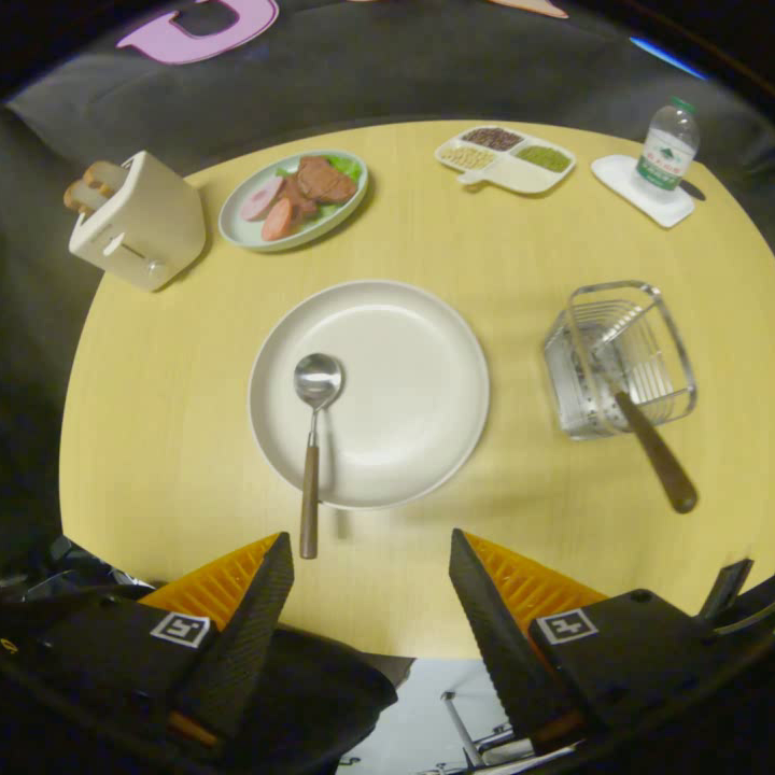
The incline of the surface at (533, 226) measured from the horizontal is 0°.
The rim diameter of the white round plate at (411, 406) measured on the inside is 8 inches.
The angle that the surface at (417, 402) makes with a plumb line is 87°.
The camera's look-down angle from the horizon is 72°.
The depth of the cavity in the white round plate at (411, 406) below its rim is 1 inch.
